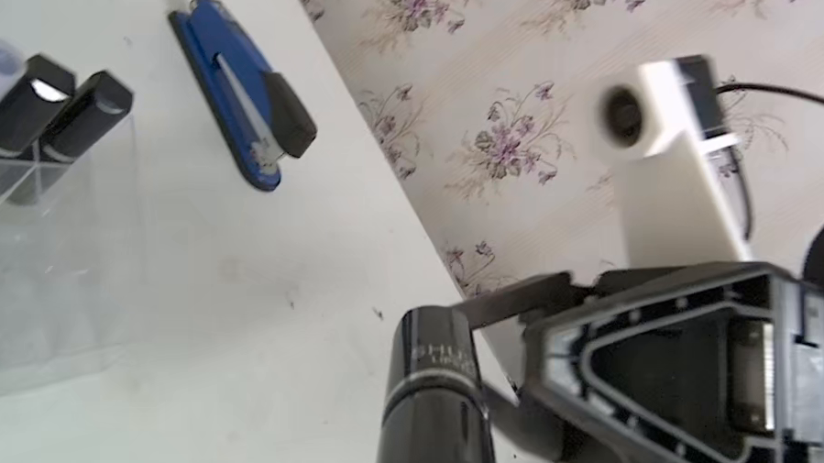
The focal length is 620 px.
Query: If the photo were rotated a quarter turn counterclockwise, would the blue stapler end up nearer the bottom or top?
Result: bottom
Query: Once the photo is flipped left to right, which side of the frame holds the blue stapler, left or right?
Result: right
